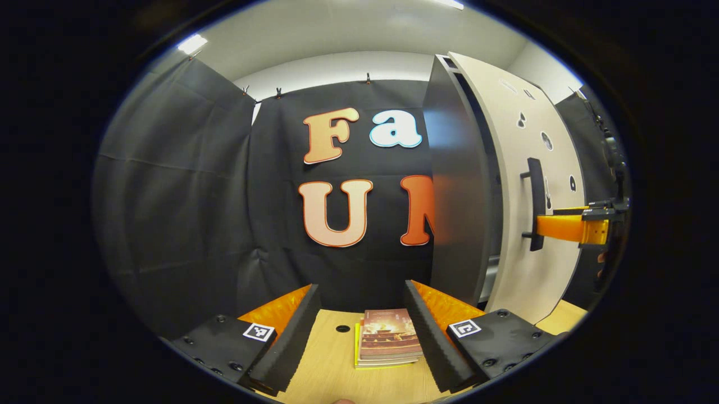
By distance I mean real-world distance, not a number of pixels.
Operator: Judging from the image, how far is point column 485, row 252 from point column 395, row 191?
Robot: 487mm.
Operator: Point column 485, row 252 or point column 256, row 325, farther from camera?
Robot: Point column 485, row 252.
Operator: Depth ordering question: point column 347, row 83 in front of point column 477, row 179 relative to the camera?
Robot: No.
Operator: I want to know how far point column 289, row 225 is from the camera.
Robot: 759mm.
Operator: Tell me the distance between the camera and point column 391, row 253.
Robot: 676mm.
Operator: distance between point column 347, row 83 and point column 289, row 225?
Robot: 939mm.
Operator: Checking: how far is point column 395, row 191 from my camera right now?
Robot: 691mm.
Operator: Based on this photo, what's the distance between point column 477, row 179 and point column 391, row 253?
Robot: 502mm.
